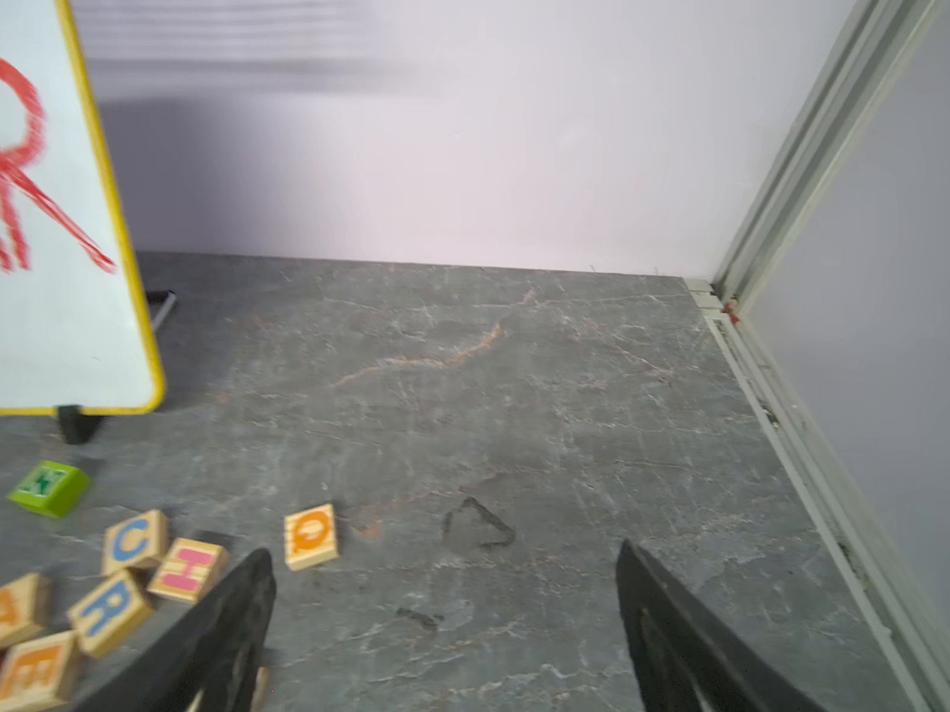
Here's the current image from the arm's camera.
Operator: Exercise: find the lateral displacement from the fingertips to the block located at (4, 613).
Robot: Left 25.8 centimeters
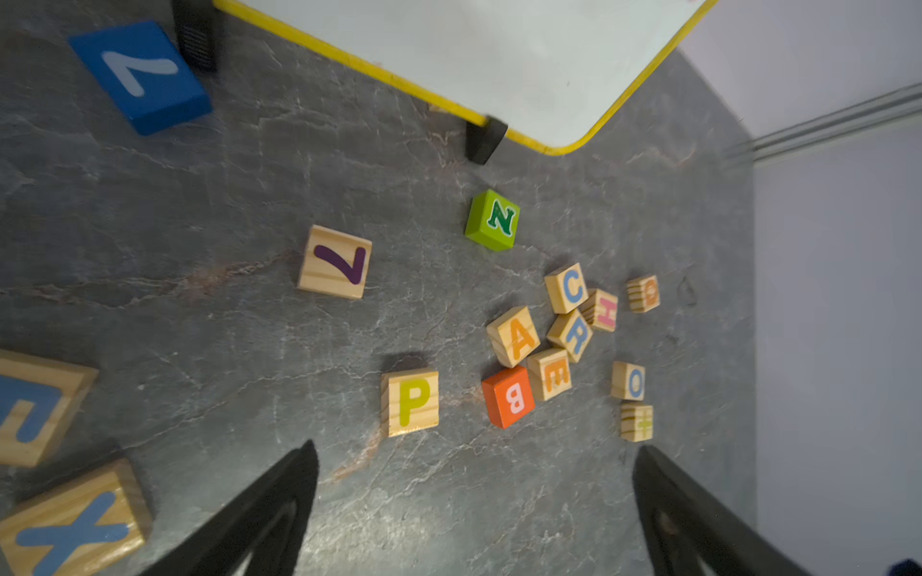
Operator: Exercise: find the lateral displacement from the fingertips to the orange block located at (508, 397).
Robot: Right 3.1 centimeters
